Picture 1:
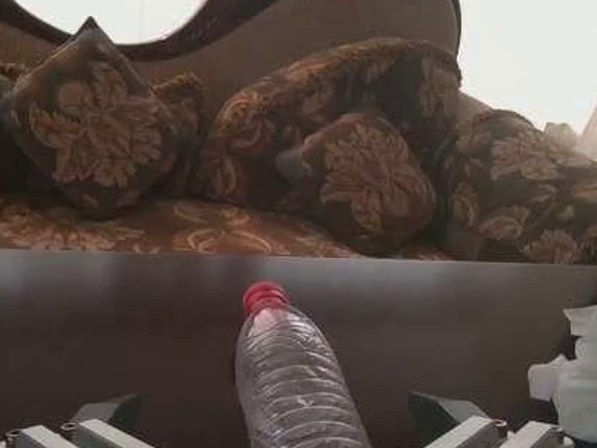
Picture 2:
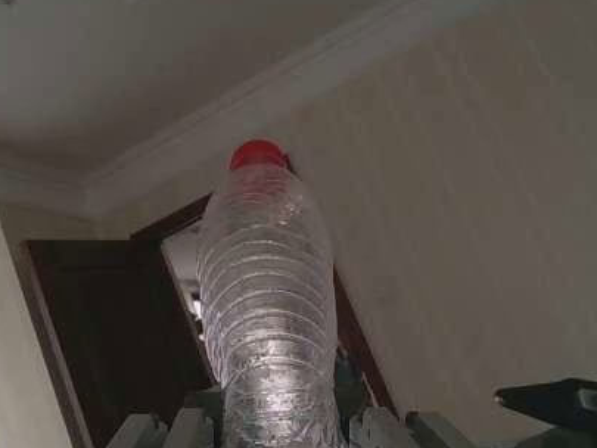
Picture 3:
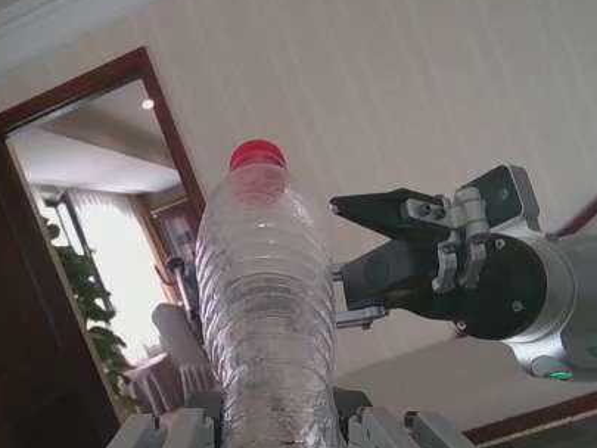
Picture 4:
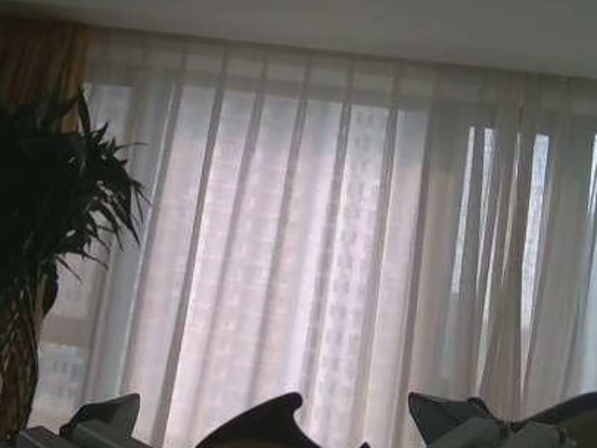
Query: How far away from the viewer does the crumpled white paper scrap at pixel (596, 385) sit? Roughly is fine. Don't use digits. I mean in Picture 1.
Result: Forty-one centimetres.
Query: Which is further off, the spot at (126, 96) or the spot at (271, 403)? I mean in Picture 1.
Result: The spot at (126, 96).
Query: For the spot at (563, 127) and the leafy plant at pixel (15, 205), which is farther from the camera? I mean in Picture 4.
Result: The spot at (563, 127).
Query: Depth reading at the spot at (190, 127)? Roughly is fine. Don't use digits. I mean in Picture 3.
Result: Two hundred fifty-six centimetres.
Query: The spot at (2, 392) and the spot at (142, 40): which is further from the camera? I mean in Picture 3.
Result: The spot at (142, 40).
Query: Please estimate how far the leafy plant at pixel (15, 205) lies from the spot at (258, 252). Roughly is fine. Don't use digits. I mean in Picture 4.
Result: One hundred five centimetres.
